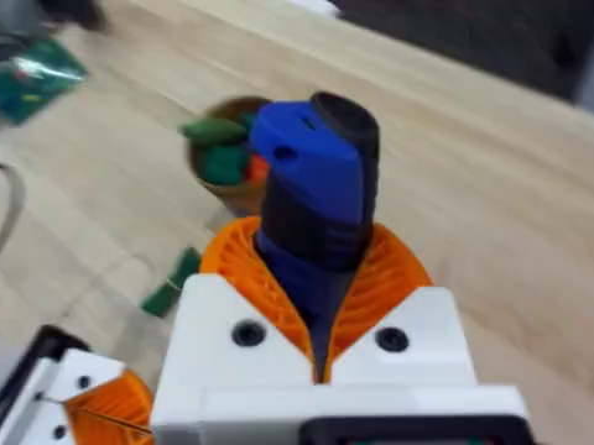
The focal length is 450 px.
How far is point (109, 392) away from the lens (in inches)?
14.40

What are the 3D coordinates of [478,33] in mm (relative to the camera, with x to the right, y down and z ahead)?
(703, -733, 1722)

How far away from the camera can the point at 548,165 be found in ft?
1.956

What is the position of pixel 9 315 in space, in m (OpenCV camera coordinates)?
(-0.389, 0.127, 0.627)

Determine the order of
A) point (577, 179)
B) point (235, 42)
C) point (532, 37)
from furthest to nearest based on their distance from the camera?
1. point (532, 37)
2. point (235, 42)
3. point (577, 179)

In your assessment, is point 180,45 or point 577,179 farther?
point 180,45

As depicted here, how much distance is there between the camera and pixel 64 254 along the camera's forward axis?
65.7 centimetres

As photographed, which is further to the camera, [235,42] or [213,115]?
[235,42]

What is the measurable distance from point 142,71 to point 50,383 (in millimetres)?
590

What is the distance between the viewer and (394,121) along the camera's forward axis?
667 millimetres

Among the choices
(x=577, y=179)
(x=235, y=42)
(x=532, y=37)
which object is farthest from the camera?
(x=532, y=37)

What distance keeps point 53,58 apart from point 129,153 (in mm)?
334

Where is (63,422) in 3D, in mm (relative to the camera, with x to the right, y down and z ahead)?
(-180, 155, 358)

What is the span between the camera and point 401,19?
1824 millimetres

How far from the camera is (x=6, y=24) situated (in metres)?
1.096

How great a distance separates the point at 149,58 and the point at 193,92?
13.3 cm

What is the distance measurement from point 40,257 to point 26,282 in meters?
0.038

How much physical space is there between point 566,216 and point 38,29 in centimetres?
125.6

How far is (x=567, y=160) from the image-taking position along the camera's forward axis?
1.955ft

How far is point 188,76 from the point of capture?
0.773 meters

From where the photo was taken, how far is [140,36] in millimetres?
843

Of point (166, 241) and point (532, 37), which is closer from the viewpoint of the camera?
point (166, 241)

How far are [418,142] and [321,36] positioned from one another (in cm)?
27.3
